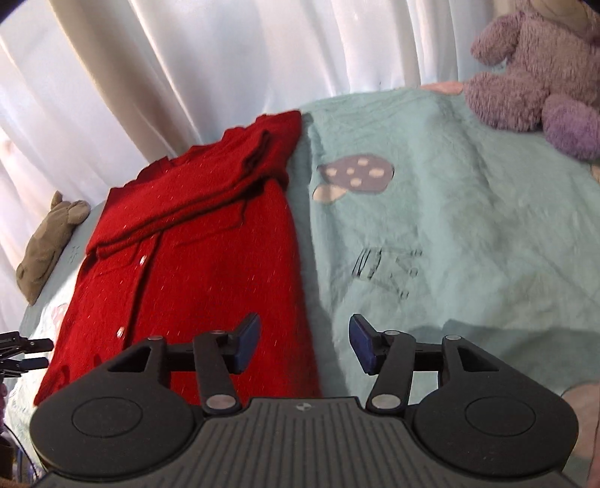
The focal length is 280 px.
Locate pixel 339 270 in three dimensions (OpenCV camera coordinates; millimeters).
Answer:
(34, 15, 261)

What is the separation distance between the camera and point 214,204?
1.184 ft

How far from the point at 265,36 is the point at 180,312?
49.4 cm

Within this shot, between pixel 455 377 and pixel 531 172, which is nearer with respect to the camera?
pixel 455 377

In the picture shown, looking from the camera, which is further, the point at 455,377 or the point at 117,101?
the point at 117,101

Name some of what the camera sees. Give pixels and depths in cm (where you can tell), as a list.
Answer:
- brown plush toy [49, 240]
- cardigan [195, 263]: 31.6 cm
- blanket [450, 225]: 23.0 cm
- purple plush toy [540, 75]

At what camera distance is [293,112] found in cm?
44.5

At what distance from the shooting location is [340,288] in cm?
25.1

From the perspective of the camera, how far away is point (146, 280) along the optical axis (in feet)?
1.100

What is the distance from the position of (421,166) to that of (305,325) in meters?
0.226

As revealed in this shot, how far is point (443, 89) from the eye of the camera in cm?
38.7

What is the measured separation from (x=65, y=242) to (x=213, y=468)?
0.868 metres

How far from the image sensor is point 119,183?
2.062 ft

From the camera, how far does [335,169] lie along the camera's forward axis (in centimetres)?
35.2

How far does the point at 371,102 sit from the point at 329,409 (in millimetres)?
485

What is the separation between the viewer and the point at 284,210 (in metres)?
0.311

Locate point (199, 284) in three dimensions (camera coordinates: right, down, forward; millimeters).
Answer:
(-114, 33, 292)

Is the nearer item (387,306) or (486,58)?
(387,306)
